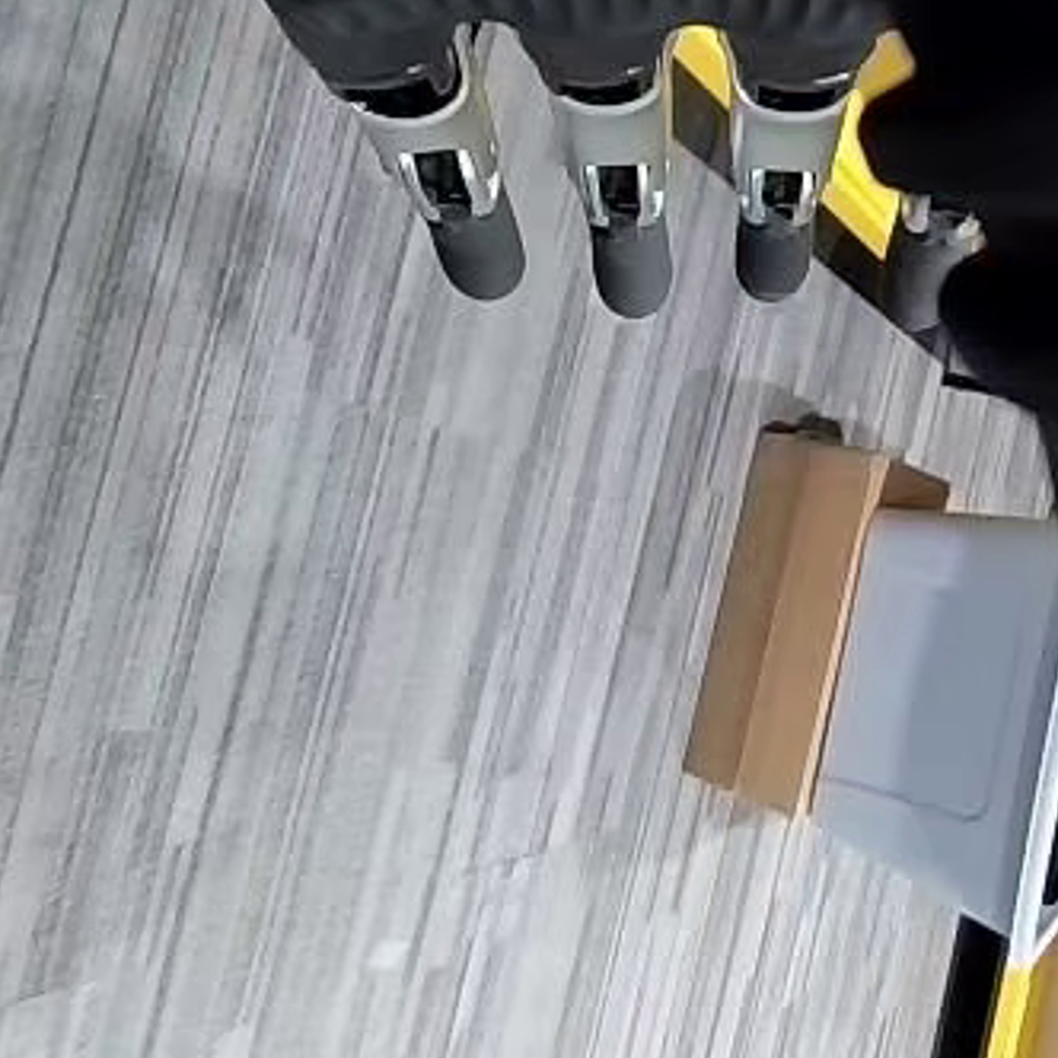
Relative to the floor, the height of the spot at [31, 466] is 0.0 cm.
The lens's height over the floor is 62.2 cm.
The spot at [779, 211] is 53.0 cm above the floor.
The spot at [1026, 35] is 60.0 cm above the floor.
